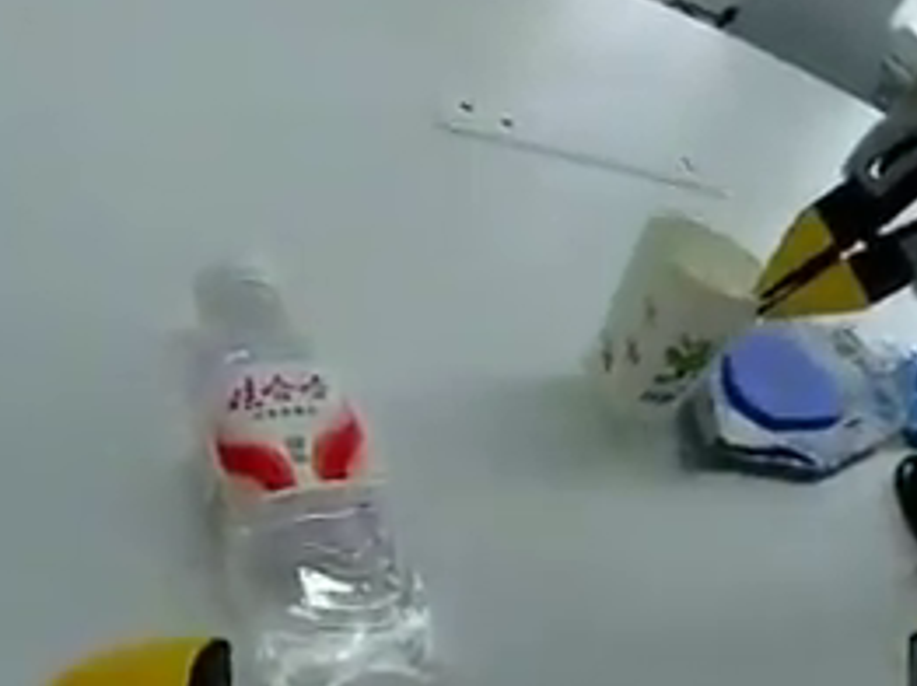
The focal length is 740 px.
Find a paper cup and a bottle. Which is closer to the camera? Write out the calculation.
Paper cup: pixel (684, 292), depth ≈ 30.7 cm
Bottle: pixel (327, 600), depth ≈ 19.3 cm
Comparison: 19.3 < 30.7
Closer to the camera: bottle
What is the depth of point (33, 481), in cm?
19.7
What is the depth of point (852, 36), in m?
1.745
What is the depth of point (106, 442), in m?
0.223
